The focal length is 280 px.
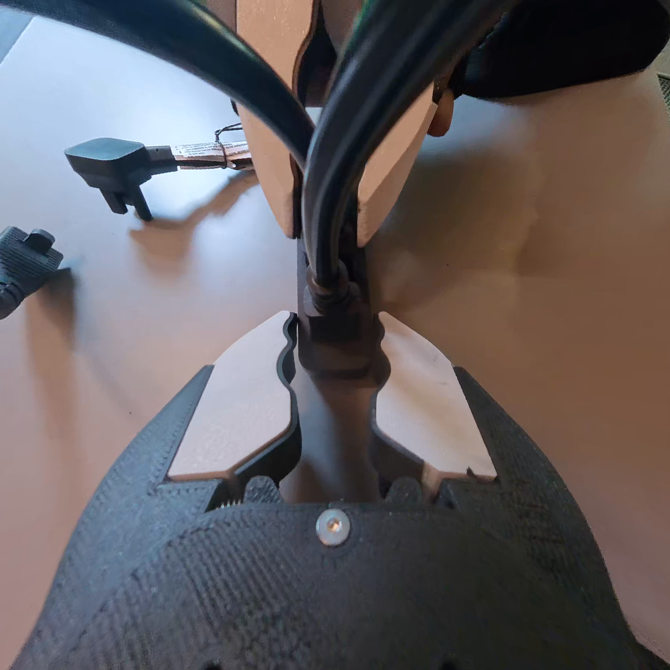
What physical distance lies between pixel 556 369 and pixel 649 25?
28.7 cm

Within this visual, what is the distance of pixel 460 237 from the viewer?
0.185 meters

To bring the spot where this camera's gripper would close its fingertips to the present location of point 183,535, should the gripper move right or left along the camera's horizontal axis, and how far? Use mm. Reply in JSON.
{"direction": "left", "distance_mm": 26}

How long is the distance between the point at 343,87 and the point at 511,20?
0.304 metres

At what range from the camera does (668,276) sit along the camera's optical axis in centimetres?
17.1

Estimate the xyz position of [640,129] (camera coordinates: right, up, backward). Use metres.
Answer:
(0.225, 0.151, -0.207)

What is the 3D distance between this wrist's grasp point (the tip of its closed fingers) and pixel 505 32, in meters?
0.267

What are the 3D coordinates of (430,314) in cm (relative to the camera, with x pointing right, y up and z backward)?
(5.8, 1.2, -16.9)

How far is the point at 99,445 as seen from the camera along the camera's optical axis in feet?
0.497

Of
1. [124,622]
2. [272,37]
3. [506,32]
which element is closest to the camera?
[124,622]

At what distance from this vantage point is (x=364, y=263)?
5.95 inches

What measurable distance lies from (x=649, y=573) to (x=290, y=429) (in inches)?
7.17

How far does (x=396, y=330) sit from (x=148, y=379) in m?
0.144

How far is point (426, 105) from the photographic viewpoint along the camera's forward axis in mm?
100

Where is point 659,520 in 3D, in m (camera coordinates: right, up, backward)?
(0.153, -0.087, -0.132)

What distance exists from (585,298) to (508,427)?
0.489ft

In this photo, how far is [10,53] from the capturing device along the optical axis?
0.262 metres

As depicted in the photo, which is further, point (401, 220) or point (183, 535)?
point (401, 220)

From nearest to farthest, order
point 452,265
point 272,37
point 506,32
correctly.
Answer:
point 272,37 < point 452,265 < point 506,32

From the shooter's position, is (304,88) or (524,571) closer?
(524,571)

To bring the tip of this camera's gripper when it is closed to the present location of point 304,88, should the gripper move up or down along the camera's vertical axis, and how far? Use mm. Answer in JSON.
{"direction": "up", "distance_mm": 87}

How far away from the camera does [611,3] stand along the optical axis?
8.64 inches

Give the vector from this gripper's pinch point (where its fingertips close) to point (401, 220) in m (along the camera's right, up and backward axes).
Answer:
(0.045, 0.069, -0.046)

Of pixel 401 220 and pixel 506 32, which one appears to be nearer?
pixel 401 220

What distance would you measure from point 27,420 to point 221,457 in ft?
0.566

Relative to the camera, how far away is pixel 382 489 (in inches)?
5.52

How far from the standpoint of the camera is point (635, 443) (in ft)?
0.470
